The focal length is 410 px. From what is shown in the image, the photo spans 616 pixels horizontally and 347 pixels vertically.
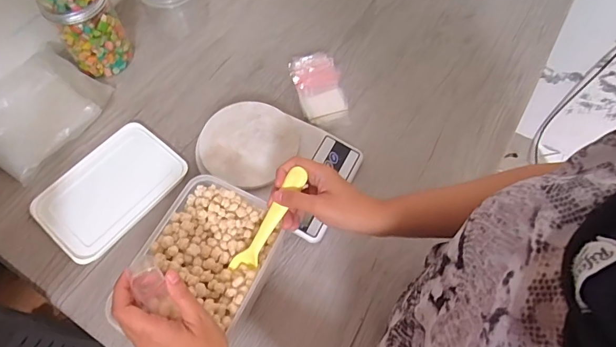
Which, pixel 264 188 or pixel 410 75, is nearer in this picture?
pixel 264 188

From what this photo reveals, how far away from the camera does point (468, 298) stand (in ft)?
0.849

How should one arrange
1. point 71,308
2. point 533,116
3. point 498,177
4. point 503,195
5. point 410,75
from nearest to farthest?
point 503,195
point 498,177
point 71,308
point 410,75
point 533,116

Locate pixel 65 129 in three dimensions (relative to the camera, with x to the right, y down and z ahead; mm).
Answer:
(-339, -62, 548)

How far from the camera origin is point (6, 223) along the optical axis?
1.732 ft

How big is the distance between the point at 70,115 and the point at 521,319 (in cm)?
58.1

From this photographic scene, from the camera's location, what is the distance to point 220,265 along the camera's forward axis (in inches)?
17.44

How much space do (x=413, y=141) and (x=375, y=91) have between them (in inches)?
4.00

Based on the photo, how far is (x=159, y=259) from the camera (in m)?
0.424

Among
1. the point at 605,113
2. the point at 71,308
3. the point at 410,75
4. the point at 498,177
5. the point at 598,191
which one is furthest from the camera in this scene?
the point at 605,113

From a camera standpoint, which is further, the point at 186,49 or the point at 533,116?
the point at 533,116

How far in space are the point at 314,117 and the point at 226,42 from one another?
21.6 centimetres

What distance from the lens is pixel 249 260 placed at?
44.0 cm

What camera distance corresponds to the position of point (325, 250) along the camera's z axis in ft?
1.704

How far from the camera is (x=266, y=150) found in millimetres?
544

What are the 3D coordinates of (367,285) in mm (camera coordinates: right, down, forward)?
(72, 137, 509)

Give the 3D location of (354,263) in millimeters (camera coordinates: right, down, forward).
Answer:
(57, 113, 516)

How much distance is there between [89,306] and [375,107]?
481mm

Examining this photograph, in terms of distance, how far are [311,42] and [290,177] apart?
13.35 inches

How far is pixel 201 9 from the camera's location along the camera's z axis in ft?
2.331

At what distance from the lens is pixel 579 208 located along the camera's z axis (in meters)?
0.231

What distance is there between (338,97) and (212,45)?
0.792ft

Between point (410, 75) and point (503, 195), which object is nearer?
point (503, 195)
